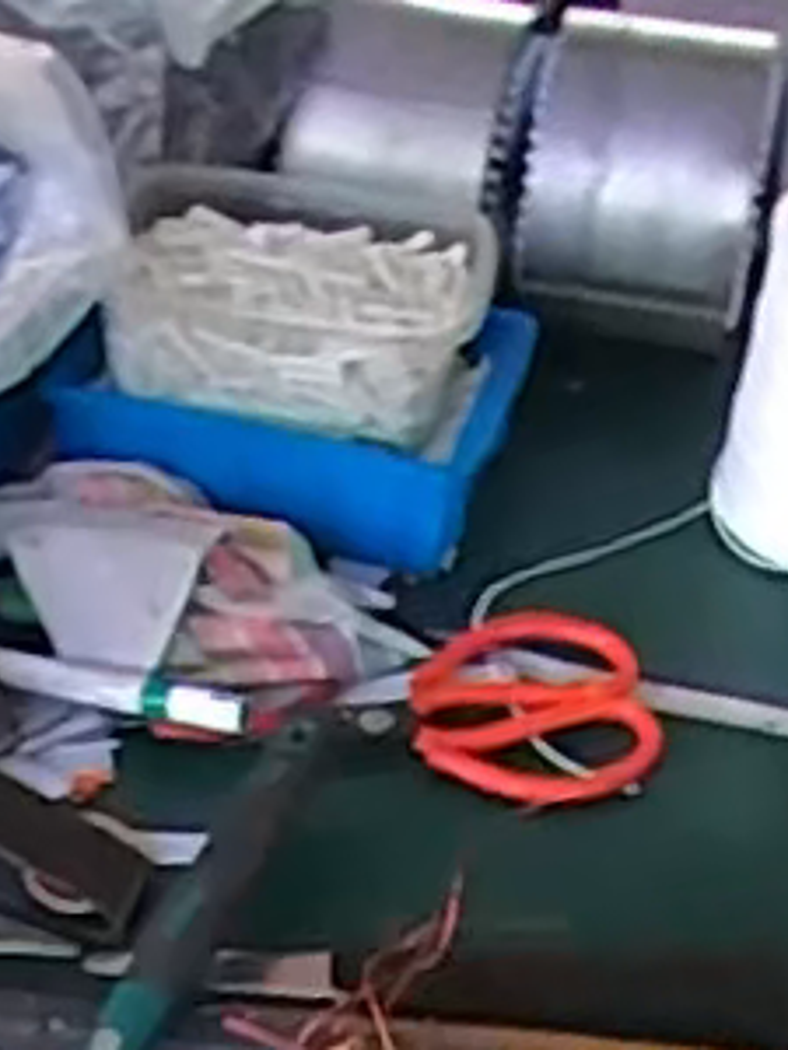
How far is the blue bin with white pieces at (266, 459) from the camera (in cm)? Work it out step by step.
Opposite edges: (68, 339), (476, 487)
True size ≈ 19.6 cm
Size in the image = √((476 − 68)² + (487 − 339)²) = 434 px
Focal length ≈ 1990 px
Depth = focal length × true size ÷ size in the image = 1990 × 19.6 ÷ 434 = 89.9 cm
